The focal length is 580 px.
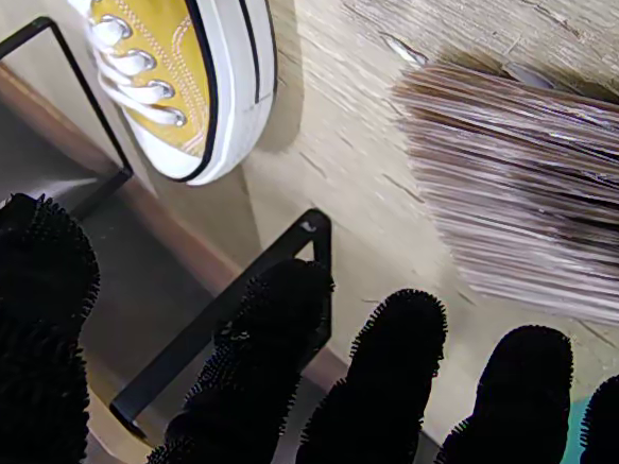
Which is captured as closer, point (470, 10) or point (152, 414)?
point (470, 10)

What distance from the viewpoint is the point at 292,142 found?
291mm

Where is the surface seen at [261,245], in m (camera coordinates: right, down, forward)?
(-0.038, 0.011, 0.456)

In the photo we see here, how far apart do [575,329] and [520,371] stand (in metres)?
0.128

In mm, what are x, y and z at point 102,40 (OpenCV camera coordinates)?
(-78, -72, 213)

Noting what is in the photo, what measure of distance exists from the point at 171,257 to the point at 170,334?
3.06 inches

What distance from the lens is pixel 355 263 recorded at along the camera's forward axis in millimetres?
345

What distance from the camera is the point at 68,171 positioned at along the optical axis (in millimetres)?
600

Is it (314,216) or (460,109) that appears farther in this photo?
(314,216)

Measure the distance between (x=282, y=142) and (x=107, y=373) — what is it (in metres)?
0.341

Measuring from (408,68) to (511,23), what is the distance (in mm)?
44

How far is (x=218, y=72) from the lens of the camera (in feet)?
0.718

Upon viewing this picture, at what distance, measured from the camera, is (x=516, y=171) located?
16.5 cm

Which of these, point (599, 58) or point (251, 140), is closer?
point (599, 58)

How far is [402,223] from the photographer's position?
27.1 cm

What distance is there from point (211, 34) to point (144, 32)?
2.4 centimetres

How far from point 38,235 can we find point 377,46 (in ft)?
0.473

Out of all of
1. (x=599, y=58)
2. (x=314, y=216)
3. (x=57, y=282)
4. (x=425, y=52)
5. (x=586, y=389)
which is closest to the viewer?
(x=57, y=282)

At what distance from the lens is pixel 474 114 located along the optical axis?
0.162 meters

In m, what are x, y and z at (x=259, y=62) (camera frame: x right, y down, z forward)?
(-0.020, -0.068, 0.229)

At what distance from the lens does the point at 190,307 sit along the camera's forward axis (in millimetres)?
554

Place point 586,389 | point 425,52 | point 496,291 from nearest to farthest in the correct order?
point 425,52 → point 496,291 → point 586,389

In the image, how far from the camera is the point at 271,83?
243mm
